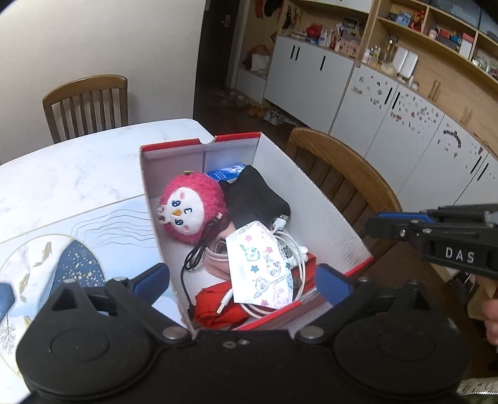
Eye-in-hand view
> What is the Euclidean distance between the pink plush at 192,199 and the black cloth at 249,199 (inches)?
2.8 inches.
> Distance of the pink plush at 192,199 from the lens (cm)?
28.5 centimetres.
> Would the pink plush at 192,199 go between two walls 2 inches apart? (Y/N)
N.
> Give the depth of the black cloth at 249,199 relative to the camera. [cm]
29.4 centimetres.
